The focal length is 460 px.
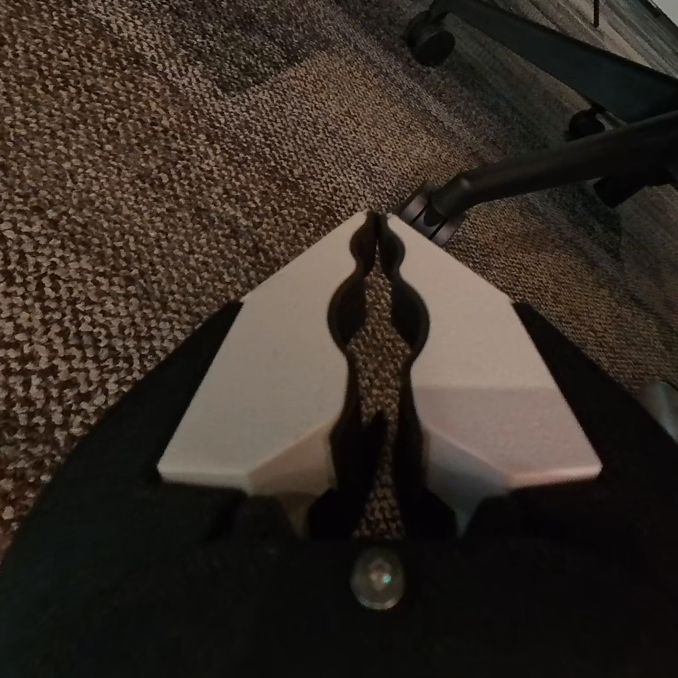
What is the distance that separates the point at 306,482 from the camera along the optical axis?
74 mm

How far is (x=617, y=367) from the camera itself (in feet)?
1.628

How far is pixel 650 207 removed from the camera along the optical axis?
82.7 centimetres

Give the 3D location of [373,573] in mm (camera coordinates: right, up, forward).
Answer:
(4, -25, 57)

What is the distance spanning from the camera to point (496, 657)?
0.161ft

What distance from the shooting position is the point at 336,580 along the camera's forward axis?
0.055 meters

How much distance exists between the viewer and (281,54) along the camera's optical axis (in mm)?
440

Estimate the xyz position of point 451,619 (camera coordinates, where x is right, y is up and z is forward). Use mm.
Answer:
(12, -28, 51)

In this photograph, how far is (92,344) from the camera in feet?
0.828

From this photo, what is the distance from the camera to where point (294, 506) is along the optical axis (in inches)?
3.00

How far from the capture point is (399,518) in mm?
296

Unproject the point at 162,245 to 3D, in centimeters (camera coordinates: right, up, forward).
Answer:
(-10.7, 6.2, 29.2)
